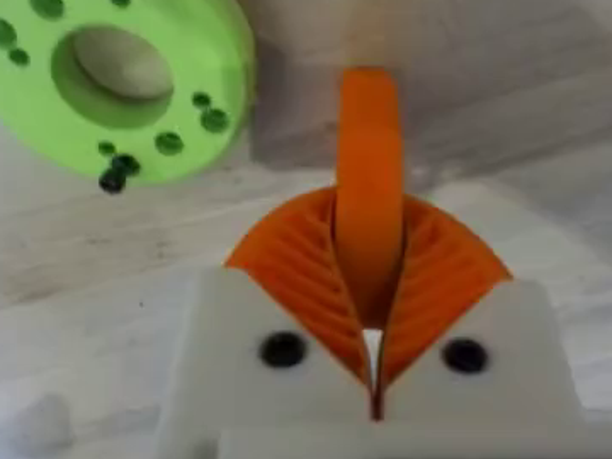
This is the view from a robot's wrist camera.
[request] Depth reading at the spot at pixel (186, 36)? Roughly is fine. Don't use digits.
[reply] one hundred ninety-four millimetres
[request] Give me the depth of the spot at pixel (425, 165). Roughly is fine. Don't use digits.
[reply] two hundred forty-eight millimetres
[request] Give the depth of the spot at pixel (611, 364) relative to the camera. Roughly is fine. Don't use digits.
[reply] three hundred thirty-one millimetres
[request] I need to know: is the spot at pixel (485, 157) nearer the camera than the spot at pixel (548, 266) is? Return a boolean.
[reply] true
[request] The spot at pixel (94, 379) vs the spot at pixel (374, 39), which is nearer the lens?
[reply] the spot at pixel (374, 39)
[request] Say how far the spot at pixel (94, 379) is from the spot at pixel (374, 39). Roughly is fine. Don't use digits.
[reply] two hundred thirty-three millimetres
